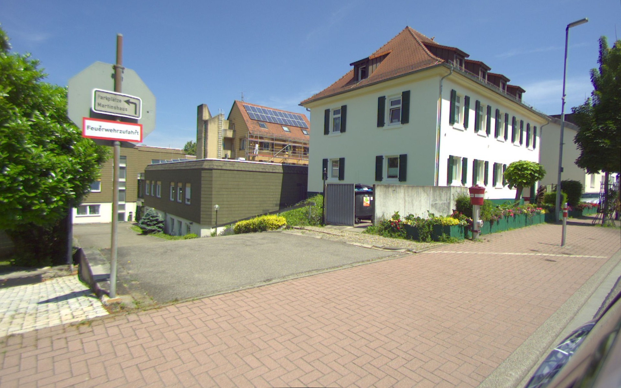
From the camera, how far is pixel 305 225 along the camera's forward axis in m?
12.0

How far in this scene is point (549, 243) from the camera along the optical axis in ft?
27.2

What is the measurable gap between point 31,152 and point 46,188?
2.51 ft

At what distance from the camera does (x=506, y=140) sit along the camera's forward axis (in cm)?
2335

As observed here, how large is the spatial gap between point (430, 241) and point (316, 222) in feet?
16.0

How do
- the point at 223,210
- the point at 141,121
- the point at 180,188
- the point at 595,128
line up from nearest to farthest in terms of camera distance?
the point at 141,121, the point at 595,128, the point at 223,210, the point at 180,188

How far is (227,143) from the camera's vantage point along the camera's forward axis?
48.7 metres

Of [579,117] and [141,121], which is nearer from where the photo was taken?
[141,121]

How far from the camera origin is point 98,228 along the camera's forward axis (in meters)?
34.9

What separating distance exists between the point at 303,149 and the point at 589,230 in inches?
1614

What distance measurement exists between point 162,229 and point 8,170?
84.6 feet

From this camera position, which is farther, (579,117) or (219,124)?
(219,124)

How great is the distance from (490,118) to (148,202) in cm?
3287

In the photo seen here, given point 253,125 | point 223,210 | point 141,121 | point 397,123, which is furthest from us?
point 253,125

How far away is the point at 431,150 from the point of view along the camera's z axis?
17.6m

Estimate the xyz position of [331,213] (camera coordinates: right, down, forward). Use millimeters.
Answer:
(946, 820, 11997)

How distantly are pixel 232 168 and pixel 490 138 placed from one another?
18.0 metres

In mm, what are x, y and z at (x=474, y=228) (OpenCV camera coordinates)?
(4479, 969, 8550)

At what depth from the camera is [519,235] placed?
9.45 m

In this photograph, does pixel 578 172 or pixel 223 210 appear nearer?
pixel 223 210

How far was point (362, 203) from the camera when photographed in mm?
11712

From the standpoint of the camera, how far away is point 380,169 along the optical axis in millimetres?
20200

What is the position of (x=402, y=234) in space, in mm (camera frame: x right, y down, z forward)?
(2726, 1212, 9126)
